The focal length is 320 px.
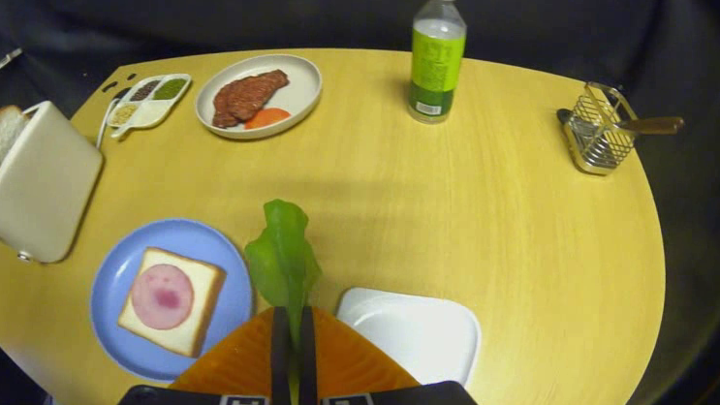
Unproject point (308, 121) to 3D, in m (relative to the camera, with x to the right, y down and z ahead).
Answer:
(-0.069, -0.128, 0.423)

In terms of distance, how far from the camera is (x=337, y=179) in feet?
1.198

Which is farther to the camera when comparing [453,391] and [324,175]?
[324,175]

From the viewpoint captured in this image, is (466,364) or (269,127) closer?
(466,364)

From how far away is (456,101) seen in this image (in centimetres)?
44.7

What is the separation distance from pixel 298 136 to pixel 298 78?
141 millimetres

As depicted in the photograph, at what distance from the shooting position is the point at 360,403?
6.7 centimetres

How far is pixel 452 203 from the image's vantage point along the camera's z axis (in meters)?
0.345

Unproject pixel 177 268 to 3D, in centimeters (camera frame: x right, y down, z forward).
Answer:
(-17.7, 7.9, 27.1)

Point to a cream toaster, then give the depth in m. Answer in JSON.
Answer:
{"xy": [37, 184], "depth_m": 0.236}

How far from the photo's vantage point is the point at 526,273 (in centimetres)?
29.5

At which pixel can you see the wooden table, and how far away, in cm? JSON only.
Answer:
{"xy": [444, 194], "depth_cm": 35.3}

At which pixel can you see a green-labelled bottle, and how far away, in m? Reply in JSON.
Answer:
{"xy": [437, 53], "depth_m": 0.305}

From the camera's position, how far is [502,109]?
438mm

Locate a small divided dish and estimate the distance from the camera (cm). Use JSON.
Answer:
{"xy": [150, 101], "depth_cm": 44.9}

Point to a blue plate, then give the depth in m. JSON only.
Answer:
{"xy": [123, 280], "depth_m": 0.270}

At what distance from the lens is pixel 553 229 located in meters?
0.324

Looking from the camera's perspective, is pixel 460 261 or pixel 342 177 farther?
pixel 342 177

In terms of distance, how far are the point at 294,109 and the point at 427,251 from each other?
288 mm

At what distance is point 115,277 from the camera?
0.879ft

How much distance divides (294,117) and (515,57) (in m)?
0.495

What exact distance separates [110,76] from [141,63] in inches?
3.88

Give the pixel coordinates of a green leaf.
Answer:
(282, 262)
